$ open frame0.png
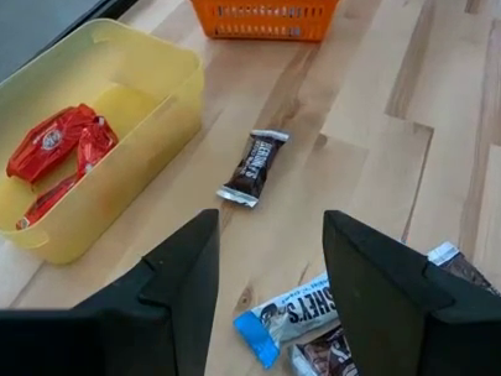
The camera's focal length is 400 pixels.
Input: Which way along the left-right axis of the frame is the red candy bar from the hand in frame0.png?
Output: left
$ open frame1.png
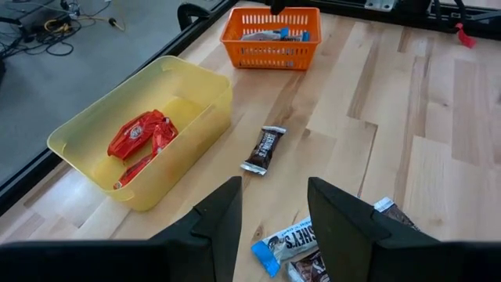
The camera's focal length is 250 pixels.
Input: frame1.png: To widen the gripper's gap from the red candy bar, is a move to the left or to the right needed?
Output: right
